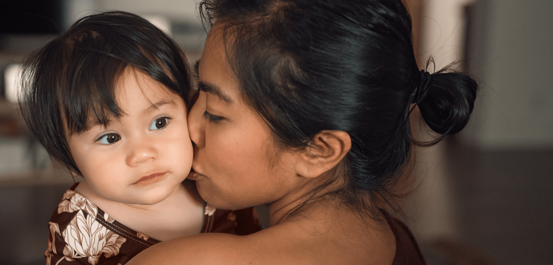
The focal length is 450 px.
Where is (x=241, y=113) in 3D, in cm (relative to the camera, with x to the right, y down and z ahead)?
(-5, -3, 69)

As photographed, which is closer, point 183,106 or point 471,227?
point 183,106

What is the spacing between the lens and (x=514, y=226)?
7.94 ft

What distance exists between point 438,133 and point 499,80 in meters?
4.21

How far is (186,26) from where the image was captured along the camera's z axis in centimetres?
377

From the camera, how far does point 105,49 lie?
77 centimetres

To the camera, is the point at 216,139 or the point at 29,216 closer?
the point at 216,139

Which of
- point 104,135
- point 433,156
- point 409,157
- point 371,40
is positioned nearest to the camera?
point 371,40

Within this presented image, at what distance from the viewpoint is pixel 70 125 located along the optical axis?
2.52 feet

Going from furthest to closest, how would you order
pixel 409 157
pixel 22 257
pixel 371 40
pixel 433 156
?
pixel 433 156 > pixel 22 257 > pixel 409 157 > pixel 371 40

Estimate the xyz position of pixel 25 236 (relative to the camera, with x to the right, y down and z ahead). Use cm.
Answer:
(-123, 51, 223)

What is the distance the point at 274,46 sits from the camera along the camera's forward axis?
2.16 ft

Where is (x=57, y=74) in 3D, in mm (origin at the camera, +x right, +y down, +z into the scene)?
(-374, -100, 775)

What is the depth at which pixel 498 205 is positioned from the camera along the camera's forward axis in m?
2.75

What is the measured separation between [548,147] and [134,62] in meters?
4.97

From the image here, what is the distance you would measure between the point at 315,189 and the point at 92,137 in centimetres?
39

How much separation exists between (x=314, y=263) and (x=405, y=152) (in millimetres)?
328

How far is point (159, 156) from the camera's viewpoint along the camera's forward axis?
78 centimetres

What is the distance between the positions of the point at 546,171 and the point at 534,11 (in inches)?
67.6

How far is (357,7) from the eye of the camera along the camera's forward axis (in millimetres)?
650

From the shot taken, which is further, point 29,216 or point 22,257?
point 29,216

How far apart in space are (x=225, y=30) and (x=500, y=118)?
4.58 metres

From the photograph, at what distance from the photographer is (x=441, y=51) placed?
533cm
